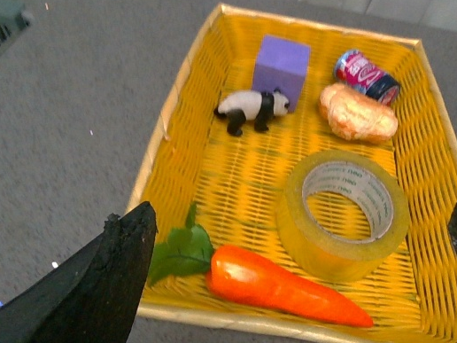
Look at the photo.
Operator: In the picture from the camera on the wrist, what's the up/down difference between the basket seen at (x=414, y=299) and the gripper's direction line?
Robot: down by 20.5cm
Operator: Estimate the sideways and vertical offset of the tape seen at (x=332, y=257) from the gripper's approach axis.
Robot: right by 4.2cm / down by 14.4cm
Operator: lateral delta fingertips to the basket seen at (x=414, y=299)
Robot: right by 12.2cm
